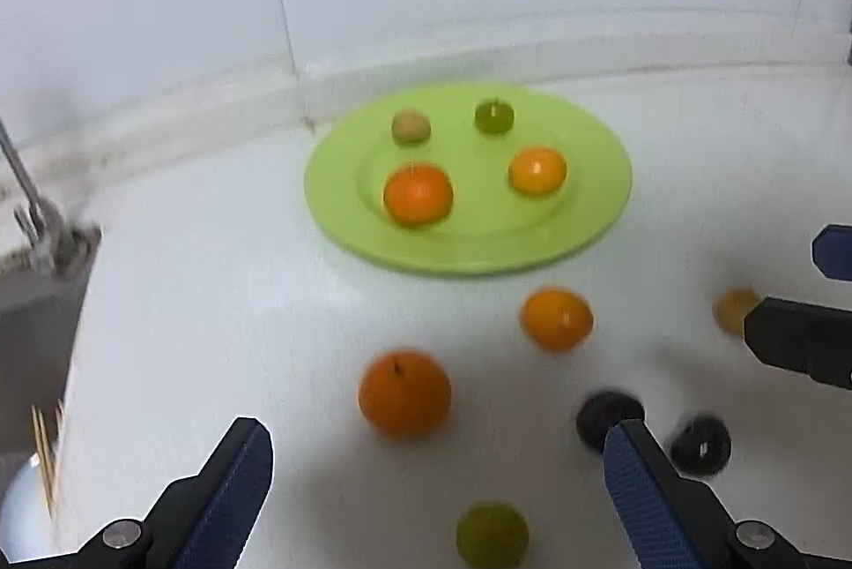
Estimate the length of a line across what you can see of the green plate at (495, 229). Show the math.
Physical size: about 21.5 cm
Opposite edges: (304, 179), (631, 179)
Size in the image = 631 - 304 = 327 px
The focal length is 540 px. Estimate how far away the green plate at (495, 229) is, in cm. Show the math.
Depth = focal length * physical size / size in the image = 540 * 21.5 / 327 = 35.5 cm
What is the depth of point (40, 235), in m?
0.326
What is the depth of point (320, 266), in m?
0.317
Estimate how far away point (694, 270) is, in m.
0.298
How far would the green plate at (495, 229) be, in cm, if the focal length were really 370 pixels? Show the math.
Depth = focal length * physical size / size in the image = 370 * 21.5 / 327 = 24.3 cm
